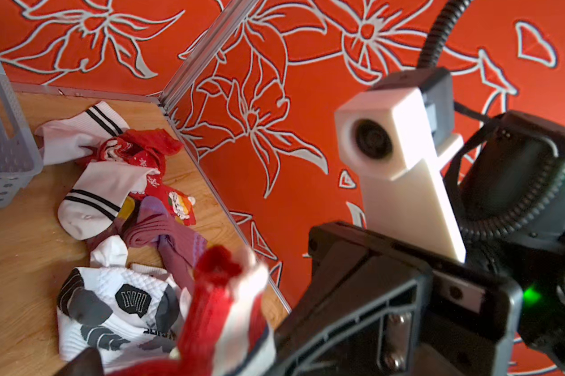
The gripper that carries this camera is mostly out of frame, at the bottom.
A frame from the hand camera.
Report fingertip-to-white sock at [89, 208] range. Answer: roughly 39.1 centimetres
